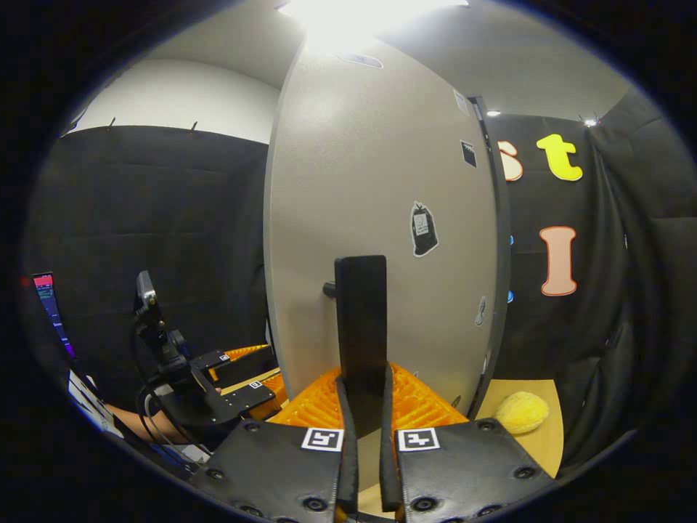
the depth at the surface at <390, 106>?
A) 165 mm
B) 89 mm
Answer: A
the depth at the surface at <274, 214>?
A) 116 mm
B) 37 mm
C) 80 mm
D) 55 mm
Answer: A
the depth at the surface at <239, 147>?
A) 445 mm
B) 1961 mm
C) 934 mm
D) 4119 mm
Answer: C
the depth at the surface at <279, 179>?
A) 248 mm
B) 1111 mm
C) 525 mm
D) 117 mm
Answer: D
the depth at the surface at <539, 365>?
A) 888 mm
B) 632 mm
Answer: B
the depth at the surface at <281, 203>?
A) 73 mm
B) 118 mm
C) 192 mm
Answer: B
